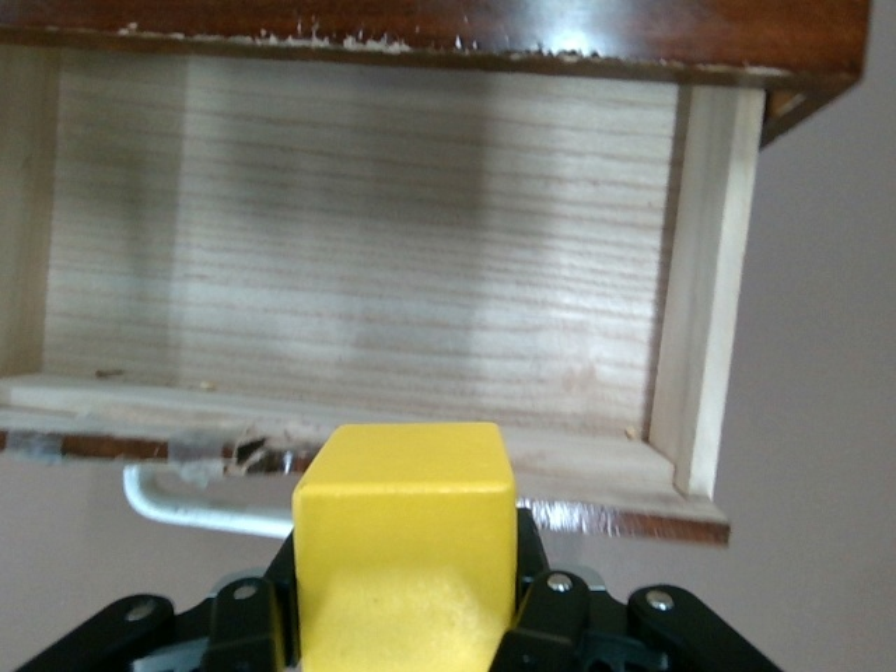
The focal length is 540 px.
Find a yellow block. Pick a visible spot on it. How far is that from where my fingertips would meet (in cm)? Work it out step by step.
Where the fingertips would meet: pixel (415, 535), depth ≈ 16.4 cm
Yellow block: pixel (406, 507), depth ≈ 12.2 cm
Forward = object depth - fingertip depth = 12.2 - 16.4 = -4.2 cm
Right of the fingertips ≈ 0.1 cm
Down from the fingertips ≈ -2.2 cm
Total distance = √(forward² + right² + down²) = √((-4.2)² + 0.1² + (-2.2)²) = 4.7 cm
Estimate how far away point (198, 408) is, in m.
0.24
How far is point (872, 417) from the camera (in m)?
0.36
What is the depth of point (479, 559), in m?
0.12
